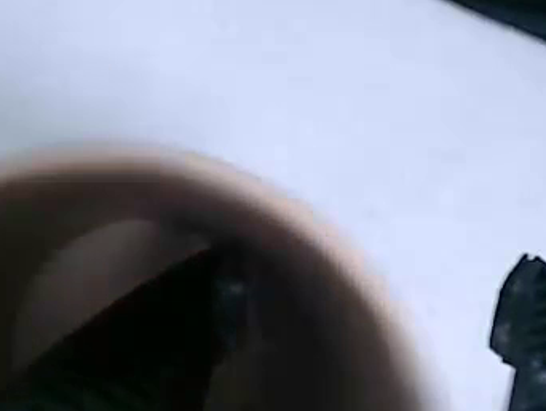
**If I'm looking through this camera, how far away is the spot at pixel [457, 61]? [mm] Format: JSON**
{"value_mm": 376}

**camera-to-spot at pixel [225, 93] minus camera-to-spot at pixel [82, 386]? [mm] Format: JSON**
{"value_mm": 267}

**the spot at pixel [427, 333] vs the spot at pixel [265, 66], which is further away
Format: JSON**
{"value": "spot at pixel [265, 66]"}

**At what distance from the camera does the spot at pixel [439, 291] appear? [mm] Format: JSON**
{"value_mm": 328}

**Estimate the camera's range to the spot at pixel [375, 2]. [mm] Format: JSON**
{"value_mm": 390}

